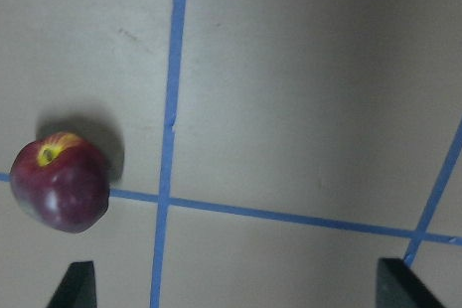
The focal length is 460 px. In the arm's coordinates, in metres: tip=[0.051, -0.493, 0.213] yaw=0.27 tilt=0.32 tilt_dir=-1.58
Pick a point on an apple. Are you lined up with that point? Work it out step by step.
Apple: pixel (59, 179)
Going straight down, the gripper lands at: (239, 59)
Offset right in the image ≈ -0.137 m
Offset up in the image ≈ -0.078 m
Image right, in the arm's axes = (cos(yaw), sin(yaw)) = (cos(0.27), sin(0.27)) = (0.964, 0.267)
Image up, in the arm's axes = (-sin(yaw), cos(yaw)) = (-0.267, 0.964)
Move = offset right * image right + offset up * image up = -0.137 * (0.964, 0.267) + (-0.078) * (-0.267, 0.964) = (-0.111, -0.112) m
Target = tip + move = (0.051, -0.493) + (-0.111, -0.112) = (-0.060, -0.605) m
Distance to move = sqrt((-0.111)^2 + (-0.112)^2) = 0.158 m
Lined up (within 0.02 m)? 0.158 >= 0.02, so no
